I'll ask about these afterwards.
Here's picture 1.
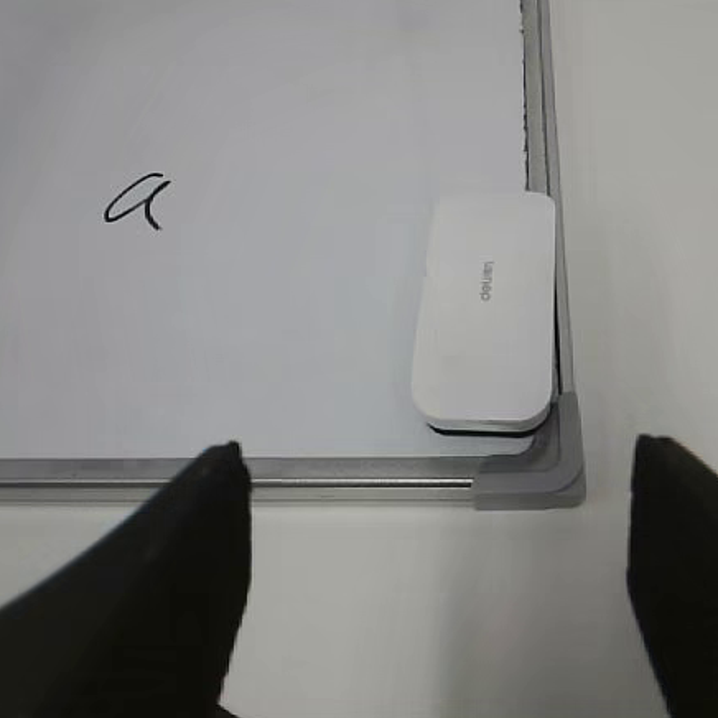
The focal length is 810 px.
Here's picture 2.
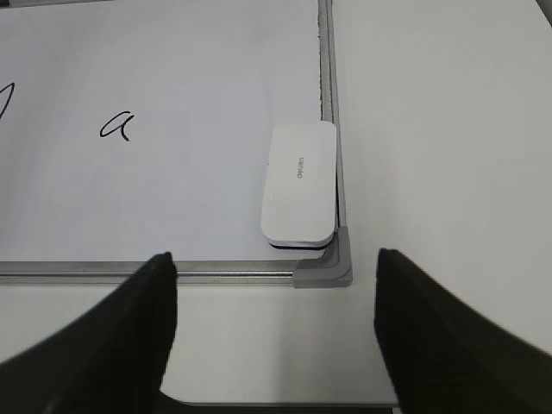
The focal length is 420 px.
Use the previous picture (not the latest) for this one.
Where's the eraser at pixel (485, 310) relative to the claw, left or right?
right

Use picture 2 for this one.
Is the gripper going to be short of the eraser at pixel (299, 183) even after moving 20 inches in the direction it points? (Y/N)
N

